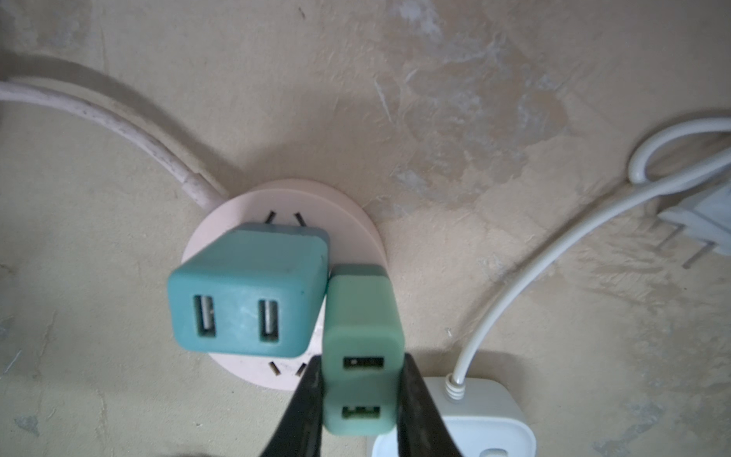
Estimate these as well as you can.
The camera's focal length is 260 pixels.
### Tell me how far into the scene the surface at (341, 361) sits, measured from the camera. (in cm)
8.0 centimetres

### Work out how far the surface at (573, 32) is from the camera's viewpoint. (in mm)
124 millimetres

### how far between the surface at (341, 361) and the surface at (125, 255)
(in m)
0.146 metres

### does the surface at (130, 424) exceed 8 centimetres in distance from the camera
yes

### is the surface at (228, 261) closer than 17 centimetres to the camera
yes

